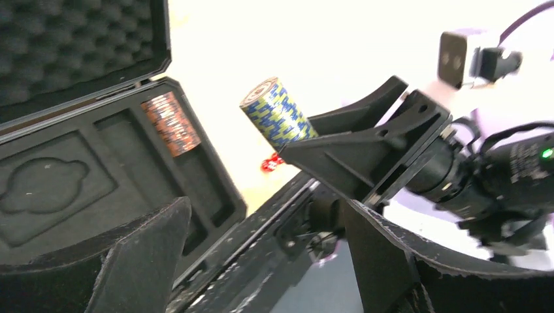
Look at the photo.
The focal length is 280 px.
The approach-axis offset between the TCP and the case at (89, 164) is 99 mm.
